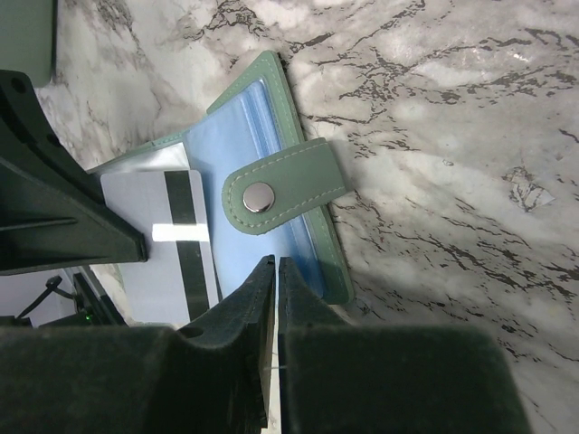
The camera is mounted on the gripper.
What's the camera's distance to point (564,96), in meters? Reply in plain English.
From the lens, point (564,96) is about 0.080 m away.
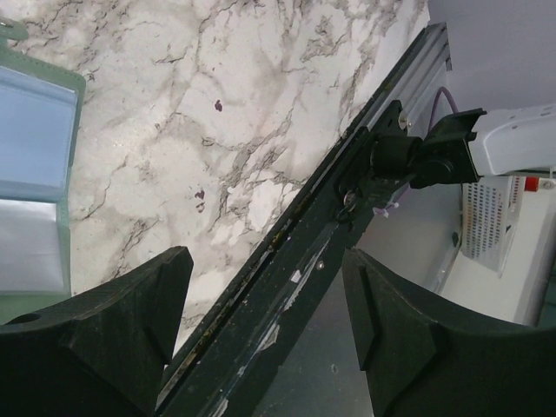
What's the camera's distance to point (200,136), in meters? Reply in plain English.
From the lens, point (200,136) is about 0.290 m away.
